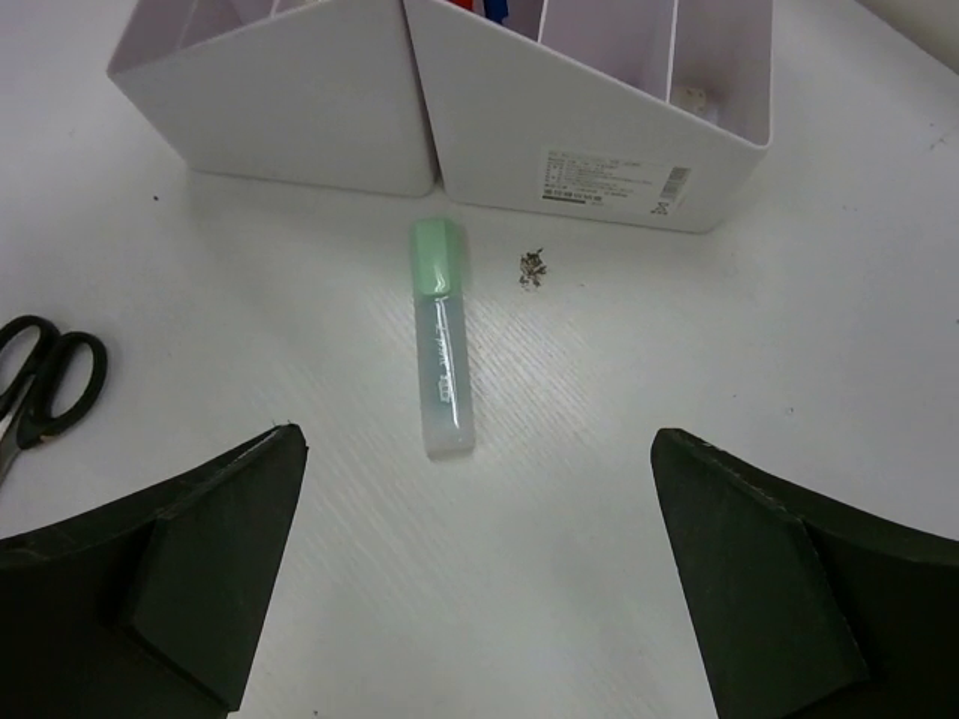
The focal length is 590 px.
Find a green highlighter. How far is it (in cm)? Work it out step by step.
Pixel: (444, 393)
Edge pixels: (435, 219), (450, 454)
Apparent span = sqrt((450 - 435)^2 + (454 - 219)^2) = 235 px
Actual span: about 11.5 cm
Depth = focal length * actual span / apparent span = 590 * 11.5 / 235 = 28.9 cm
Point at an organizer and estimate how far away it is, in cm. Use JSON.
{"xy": [294, 90], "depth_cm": 24.4}
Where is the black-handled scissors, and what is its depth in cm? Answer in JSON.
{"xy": [27, 397], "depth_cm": 28.4}
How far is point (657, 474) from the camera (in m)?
0.146
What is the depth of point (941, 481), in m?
0.260
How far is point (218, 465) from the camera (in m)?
0.115
